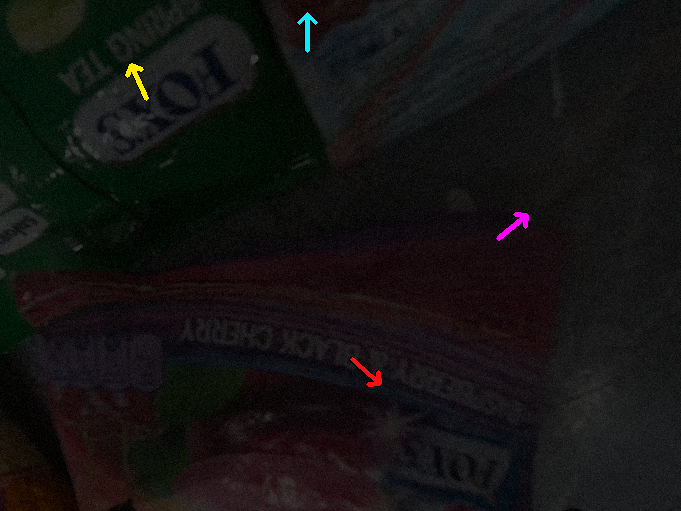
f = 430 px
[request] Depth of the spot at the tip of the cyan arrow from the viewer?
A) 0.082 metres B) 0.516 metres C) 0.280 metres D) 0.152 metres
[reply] A
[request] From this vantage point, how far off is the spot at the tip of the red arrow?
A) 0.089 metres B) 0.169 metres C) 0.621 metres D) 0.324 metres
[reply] A
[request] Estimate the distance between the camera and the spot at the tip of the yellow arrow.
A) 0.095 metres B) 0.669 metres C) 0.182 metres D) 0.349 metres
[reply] A
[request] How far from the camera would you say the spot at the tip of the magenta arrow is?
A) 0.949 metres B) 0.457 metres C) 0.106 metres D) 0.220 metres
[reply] C
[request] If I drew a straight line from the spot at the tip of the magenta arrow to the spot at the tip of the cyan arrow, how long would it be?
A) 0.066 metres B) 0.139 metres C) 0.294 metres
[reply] A
